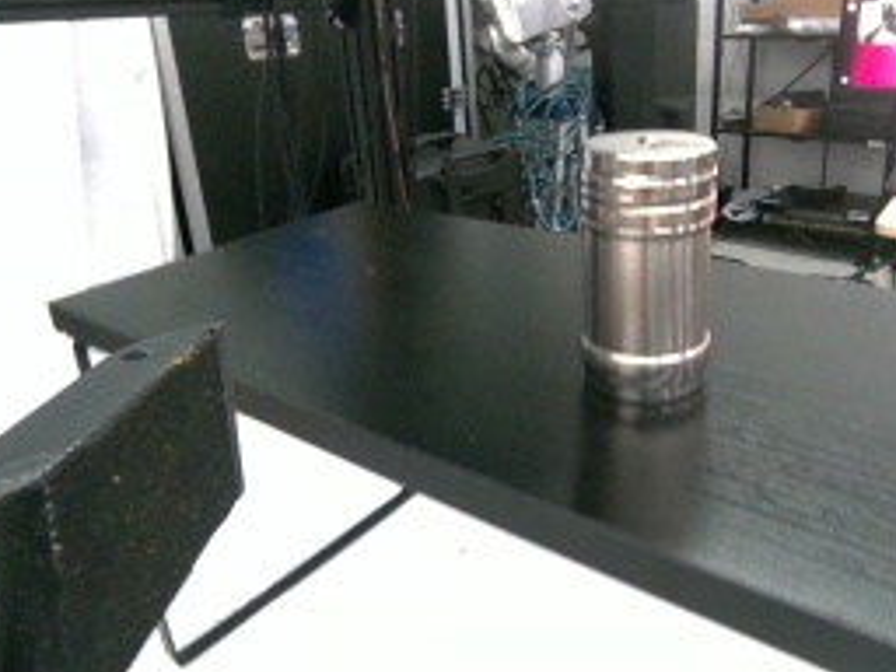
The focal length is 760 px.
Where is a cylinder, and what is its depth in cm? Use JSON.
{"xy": [652, 166], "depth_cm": 21.2}
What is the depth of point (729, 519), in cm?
18.7
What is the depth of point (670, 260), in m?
0.22
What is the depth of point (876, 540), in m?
0.18
